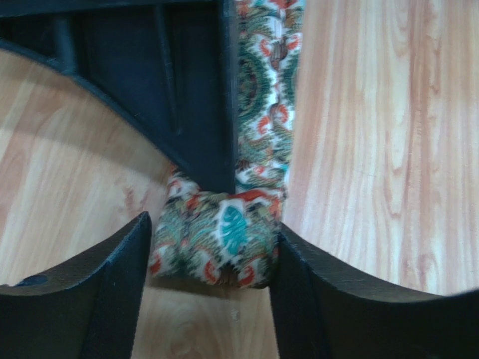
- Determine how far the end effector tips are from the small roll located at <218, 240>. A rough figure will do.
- 3 cm.
